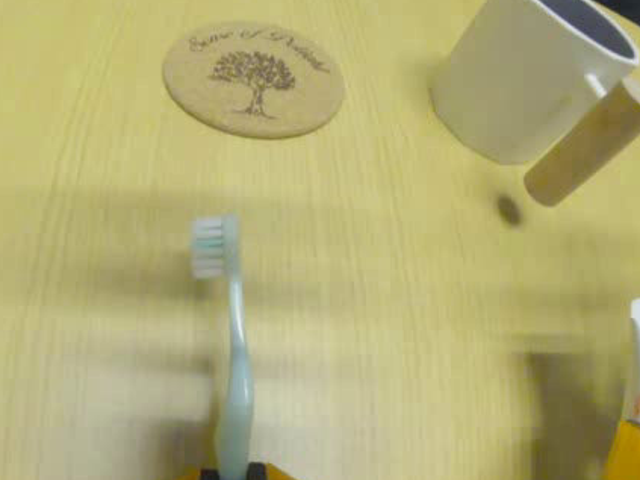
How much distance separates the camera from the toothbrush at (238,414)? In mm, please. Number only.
139
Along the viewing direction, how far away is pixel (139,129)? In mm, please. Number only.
203
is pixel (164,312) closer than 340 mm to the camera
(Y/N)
Y.
